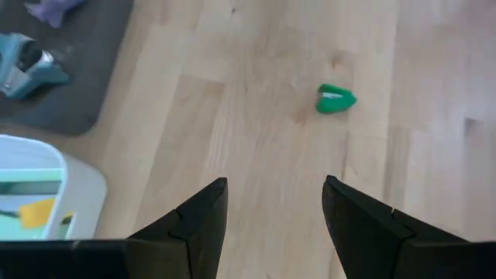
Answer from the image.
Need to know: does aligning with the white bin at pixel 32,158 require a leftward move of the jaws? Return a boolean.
True
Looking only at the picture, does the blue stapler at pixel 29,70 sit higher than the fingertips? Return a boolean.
True.
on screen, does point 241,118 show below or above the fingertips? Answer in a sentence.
Point 241,118 appears above the fingertips in the photo.
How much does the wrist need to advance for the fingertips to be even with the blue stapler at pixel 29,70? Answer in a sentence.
Along the tool axis, the blue stapler at pixel 29,70 sits beyond the tool tip by 5.3 in.
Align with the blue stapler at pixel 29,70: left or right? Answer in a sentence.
The blue stapler at pixel 29,70 is positioned to the gripper's left.
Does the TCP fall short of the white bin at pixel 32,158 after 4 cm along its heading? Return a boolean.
True
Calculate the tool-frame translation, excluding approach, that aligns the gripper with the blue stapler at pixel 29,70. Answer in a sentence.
In the gripper frame, pointing the fingers straight at the blue stapler at pixel 29,70 calls for a shift of 8.2 in left and 1.6 in up.
